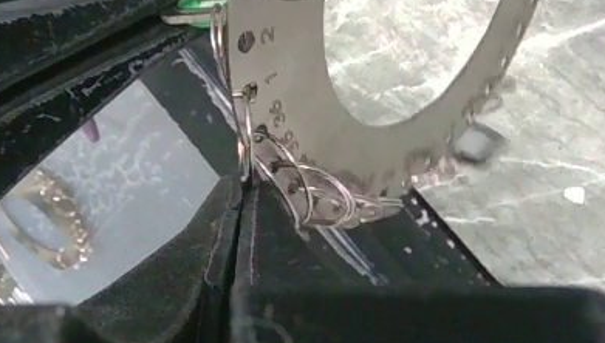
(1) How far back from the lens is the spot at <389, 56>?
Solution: Roughly 38.0 cm
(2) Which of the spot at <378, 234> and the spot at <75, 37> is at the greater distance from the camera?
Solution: The spot at <378, 234>
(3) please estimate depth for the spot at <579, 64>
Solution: Roughly 32.2 cm
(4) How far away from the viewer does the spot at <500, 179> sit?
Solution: Roughly 37.0 cm
